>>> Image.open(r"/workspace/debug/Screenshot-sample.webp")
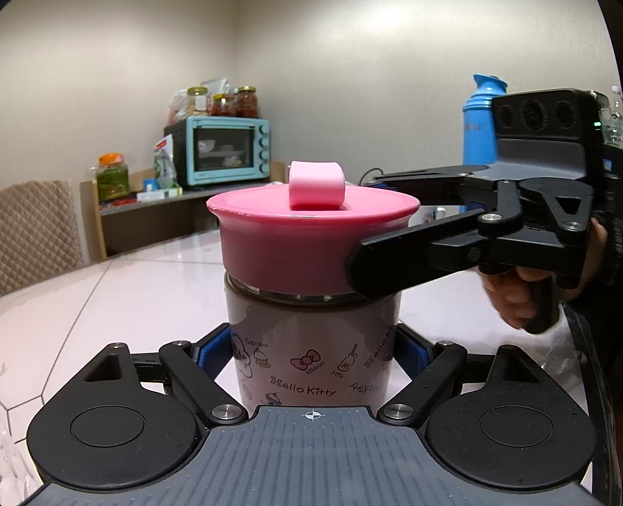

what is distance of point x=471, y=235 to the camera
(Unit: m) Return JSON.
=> {"estimate_m": 0.088}
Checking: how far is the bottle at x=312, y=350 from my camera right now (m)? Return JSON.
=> {"estimate_m": 0.097}
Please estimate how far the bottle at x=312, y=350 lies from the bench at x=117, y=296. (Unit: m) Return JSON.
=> {"estimate_m": 0.345}
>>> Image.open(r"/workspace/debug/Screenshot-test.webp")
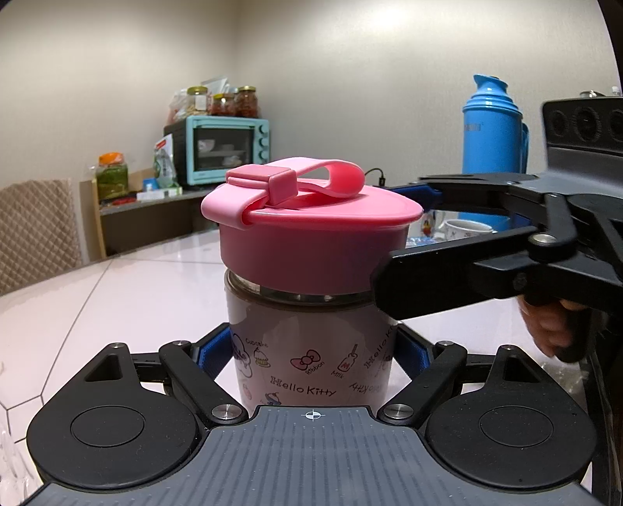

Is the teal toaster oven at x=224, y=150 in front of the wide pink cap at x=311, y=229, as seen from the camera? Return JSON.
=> {"estimate": false}
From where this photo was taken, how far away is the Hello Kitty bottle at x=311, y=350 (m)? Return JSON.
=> {"estimate_m": 0.097}
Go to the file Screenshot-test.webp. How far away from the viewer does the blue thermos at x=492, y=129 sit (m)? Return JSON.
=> {"estimate_m": 0.395}
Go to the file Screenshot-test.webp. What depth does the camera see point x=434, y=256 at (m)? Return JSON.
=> {"estimate_m": 0.080}
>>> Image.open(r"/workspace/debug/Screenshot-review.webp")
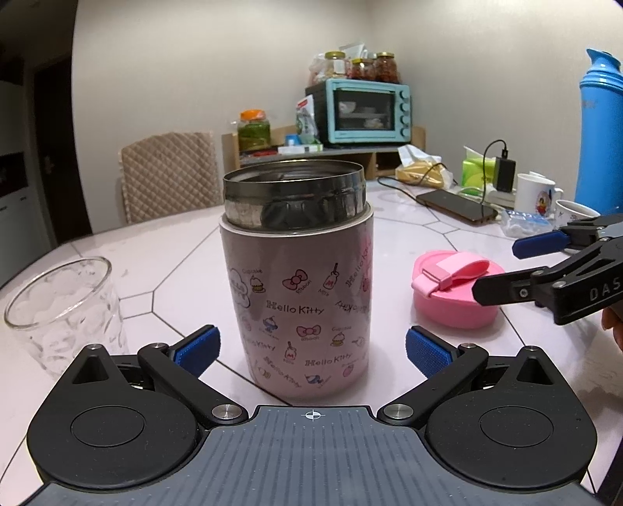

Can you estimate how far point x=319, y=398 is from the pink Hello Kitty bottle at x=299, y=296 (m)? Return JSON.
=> {"estimate_m": 0.077}
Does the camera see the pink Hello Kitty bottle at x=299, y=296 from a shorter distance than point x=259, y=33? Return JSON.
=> {"estimate": true}
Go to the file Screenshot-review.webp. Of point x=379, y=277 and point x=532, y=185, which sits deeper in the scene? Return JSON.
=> {"estimate": "point x=532, y=185"}
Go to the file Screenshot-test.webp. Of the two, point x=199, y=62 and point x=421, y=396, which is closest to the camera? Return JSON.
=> {"estimate": "point x=421, y=396"}
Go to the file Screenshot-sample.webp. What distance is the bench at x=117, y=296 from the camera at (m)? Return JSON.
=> {"estimate_m": 0.324}
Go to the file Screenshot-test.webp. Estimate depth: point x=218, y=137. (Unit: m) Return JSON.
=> {"estimate_m": 1.119}
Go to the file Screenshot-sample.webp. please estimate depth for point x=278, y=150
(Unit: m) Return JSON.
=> {"estimate_m": 1.310}
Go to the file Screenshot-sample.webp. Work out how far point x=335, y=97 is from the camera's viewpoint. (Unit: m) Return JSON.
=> {"estimate_m": 1.068}
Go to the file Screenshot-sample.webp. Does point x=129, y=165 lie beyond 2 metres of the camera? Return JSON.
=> {"estimate": false}
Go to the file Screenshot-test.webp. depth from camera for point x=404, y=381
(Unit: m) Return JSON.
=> {"estimate_m": 0.182}
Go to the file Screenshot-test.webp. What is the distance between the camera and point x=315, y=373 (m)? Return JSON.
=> {"estimate_m": 0.100}
